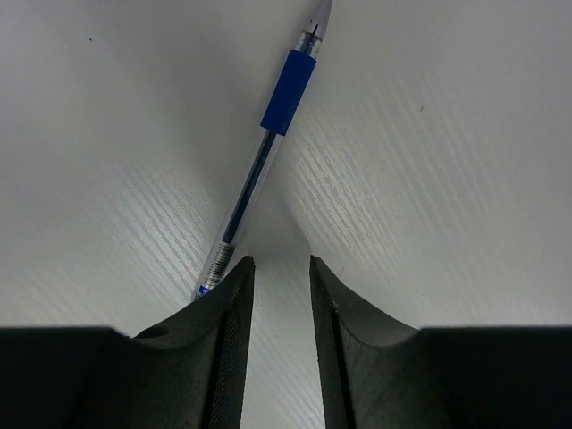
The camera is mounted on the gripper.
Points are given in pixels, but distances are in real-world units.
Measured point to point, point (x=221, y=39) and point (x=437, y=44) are eight centimetres apart.
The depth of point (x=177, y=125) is thirteen centimetres.
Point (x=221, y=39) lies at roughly thirteen centimetres from the camera.
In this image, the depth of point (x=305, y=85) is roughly thirteen centimetres.
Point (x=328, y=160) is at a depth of fourteen centimetres.
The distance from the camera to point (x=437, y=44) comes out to thirteen centimetres.
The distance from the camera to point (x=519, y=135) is fifteen centimetres.
